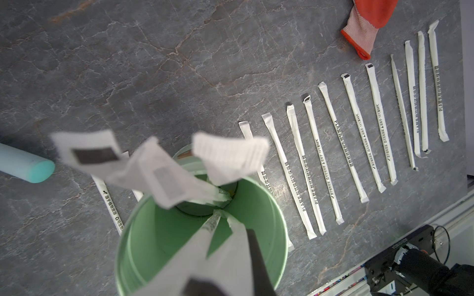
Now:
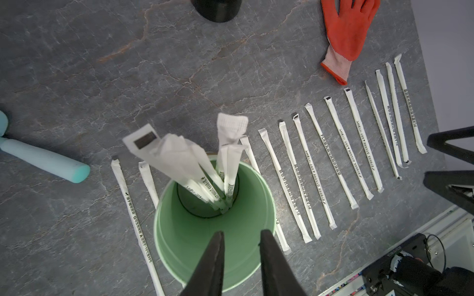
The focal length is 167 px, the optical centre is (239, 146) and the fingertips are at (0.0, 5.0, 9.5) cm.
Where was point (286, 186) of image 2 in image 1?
[292, 180]
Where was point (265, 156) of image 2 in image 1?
[269, 146]
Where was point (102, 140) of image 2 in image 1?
[68, 128]
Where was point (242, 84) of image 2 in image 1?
[243, 56]
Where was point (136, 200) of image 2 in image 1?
[117, 198]
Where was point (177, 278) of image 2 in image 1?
out of view
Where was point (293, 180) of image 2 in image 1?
[299, 172]
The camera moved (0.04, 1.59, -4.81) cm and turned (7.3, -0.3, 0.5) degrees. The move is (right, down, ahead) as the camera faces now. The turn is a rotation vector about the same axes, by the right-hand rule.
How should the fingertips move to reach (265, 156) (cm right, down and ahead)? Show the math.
Match in image 1: (269, 146)
Lens distortion: small, but non-square pixels can throw off triangulation
Depth: about 31.8 cm
Right of the camera: about 5.1 cm
Down from the camera: about 1.8 cm
Offset = (right, down, depth) - fingertips = (5.1, 1.8, 31.8) - (0.0, 5.0, 9.5) = (5.1, -3.2, 22.3) cm
Between the fingers? no
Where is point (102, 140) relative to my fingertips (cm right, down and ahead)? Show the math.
Match in image 1: (68, 128)
Lens distortion: small
With the camera's turn undone = (68, 128) rotated by (-7.3, 0.3, -0.5) degrees = (71, 151)
Disparity in x = 71 - 102 = -31 px
Pixels from centre = 71 - 239 = -168 px
Depth = (focal length * move right - pixels from centre * move ahead) / disparity = (167 * 0.04 - (-168) * (-4.81)) / (-31) = (6.68 - 808.08) / (-31) = -801.4 / (-31) = 25.9 cm
Right of the camera: about -21.3 cm
Down from the camera: about -0.7 cm
Offset = (right, down, depth) - fingertips = (-21.3, -0.7, 25.9) - (0.0, 5.0, 9.5) = (-21.3, -5.7, 16.4) cm
Between the fingers? no
